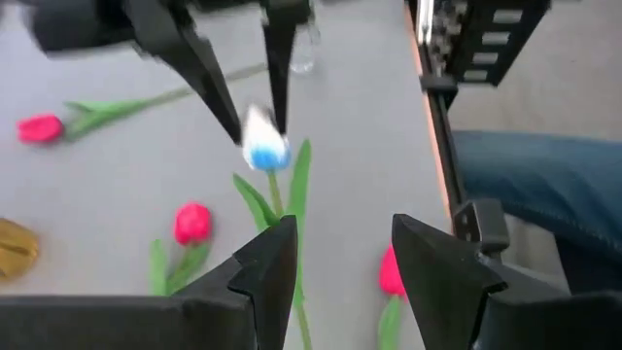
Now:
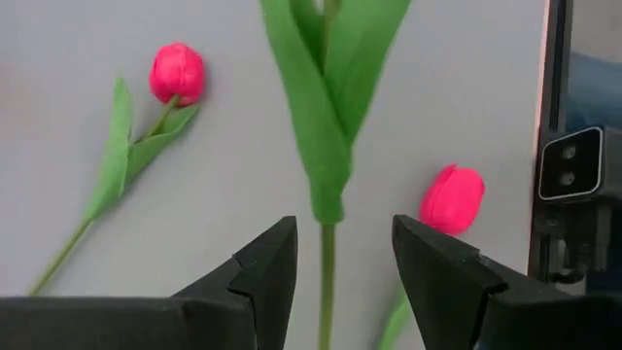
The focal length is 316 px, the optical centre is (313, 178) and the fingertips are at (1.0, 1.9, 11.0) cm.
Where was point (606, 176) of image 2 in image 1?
[483, 230]
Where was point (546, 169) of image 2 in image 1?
[457, 231]
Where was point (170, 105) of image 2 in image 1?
[189, 247]
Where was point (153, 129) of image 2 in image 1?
[180, 266]
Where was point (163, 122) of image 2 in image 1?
[186, 259]
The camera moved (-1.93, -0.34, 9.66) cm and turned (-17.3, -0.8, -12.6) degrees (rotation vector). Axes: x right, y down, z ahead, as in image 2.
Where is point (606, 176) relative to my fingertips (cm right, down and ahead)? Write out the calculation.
Match in image 1: (483, 230)
Lens distortion: small
Corrected for the turn = (483, 230) rotated by (17.3, 0.8, 12.6) degrees = (480, 171)
Parallax in x = 480 - 606 = -126 px
Pixels from centre = 480 - 313 = 167 px
Depth = (focal length * move right - pixels from centre * move ahead) / parallax = (316 * (-1.93) - 167 * 9.66) / (-126) = (-609.88 - 1613.22) / (-126) = -2223.1 / (-126) = 17.6 cm
Right of the camera ~ 16.6 cm
Down from the camera ~ -0.1 cm
Offset = (right, down, depth) - fingertips = (16.6, -0.1, 17.6) - (1.0, 1.9, 11.0) = (15.6, -2.0, 6.6) cm
Would the fingertips close on that exact spot? no
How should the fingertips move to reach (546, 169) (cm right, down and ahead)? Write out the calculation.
Match in image 1: (457, 231)
Lens distortion: small
Corrected for the turn = (457, 231) rotated by (17.3, 0.8, 12.6) degrees = (455, 166)
Parallax in x = 455 - 546 = -91 px
Pixels from centre = 455 - 313 = 142 px
Depth = (focal length * move right - pixels from centre * move ahead) / parallax = (316 * (-1.93) - 142 * 9.66) / (-91) = (-609.88 - 1371.72) / (-91) = -1981.6 / (-91) = 21.8 cm
Right of the camera ~ 16.3 cm
Down from the camera ~ -0.6 cm
Offset = (right, down, depth) - fingertips = (16.3, -0.6, 21.8) - (1.0, 1.9, 11.0) = (15.3, -2.5, 10.8) cm
Would the fingertips close on that exact spot? no
